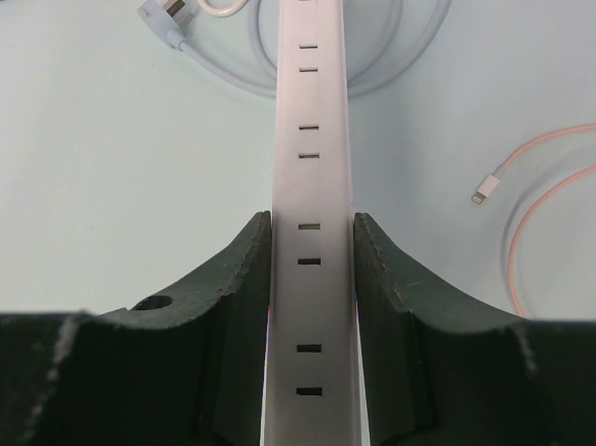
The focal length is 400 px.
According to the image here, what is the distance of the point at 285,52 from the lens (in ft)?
0.59

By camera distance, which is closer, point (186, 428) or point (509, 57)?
point (186, 428)

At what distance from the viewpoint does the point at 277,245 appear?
147mm

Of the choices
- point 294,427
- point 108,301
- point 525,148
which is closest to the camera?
point 294,427

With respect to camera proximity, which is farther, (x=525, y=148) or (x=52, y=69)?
(x=52, y=69)

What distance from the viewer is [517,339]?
0.04m

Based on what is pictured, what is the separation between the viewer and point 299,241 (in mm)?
147

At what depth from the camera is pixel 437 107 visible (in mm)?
293

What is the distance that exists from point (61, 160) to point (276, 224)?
326 mm

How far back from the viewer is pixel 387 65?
309 millimetres

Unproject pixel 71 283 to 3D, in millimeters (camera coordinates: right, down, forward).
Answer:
(-202, 54, 359)

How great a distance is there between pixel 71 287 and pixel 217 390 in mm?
340

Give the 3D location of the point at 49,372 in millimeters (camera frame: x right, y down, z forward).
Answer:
(-23, 14, 37)

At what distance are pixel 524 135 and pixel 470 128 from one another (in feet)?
0.12

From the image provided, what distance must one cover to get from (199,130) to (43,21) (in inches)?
9.31

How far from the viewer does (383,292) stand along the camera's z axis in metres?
0.09

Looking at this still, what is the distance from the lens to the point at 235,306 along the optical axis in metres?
0.09

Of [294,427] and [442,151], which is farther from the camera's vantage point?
[442,151]

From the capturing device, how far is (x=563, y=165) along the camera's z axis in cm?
26.2

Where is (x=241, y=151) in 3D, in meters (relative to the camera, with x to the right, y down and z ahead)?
(-0.047, -0.060, 0.333)

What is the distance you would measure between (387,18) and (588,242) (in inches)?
8.81

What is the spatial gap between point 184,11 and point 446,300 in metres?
0.39

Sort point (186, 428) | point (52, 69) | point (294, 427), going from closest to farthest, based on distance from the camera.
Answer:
point (186, 428)
point (294, 427)
point (52, 69)
